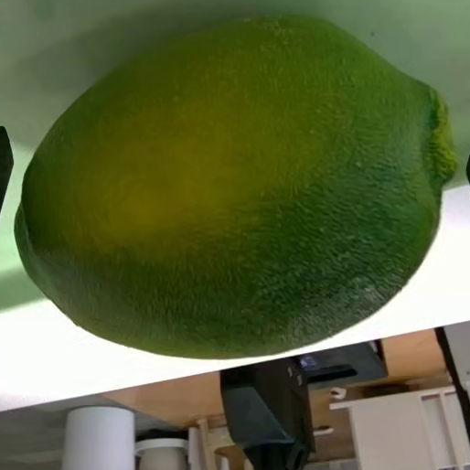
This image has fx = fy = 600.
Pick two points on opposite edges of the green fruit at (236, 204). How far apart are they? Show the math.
Real size ~ 5.9 cm
Endpoints: (206, 27), (262, 356)
Apparent size = sqrt((262 - 206)**2 + (356 - 27)**2) = 334 px
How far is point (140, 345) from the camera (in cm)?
11.0
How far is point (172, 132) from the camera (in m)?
0.09
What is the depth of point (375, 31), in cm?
12.5
